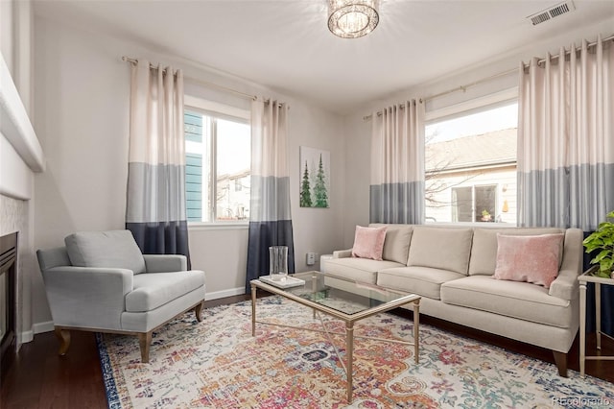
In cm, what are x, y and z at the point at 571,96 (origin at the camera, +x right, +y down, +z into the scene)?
(222, -91, 265)

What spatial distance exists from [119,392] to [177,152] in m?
2.13

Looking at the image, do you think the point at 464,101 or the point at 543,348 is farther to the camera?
the point at 464,101

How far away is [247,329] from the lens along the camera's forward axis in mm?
2541

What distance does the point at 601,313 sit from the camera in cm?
247

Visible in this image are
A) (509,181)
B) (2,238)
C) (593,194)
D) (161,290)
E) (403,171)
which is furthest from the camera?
(403,171)

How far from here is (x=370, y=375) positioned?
1.83 meters

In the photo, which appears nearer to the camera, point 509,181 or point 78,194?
point 78,194

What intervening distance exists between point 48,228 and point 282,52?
2.53m

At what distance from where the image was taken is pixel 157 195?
301cm

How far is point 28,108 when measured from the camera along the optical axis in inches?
86.4

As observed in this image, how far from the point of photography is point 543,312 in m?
1.97

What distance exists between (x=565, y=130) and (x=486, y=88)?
2.85 ft

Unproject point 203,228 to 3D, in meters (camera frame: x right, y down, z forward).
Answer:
(-1.11, 0.25, 3.42)

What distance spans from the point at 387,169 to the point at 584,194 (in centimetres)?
194

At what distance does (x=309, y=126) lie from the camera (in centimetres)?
442

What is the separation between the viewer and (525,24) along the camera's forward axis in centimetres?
259

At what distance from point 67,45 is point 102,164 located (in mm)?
1009

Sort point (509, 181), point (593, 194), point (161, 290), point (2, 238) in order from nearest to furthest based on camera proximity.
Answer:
point (2, 238) → point (161, 290) → point (593, 194) → point (509, 181)

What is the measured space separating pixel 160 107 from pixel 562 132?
360cm

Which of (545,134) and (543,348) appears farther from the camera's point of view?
(545,134)

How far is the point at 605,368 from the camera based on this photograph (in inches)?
75.9

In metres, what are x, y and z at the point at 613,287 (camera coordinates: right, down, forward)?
(2.32, 0.63, 2.40)
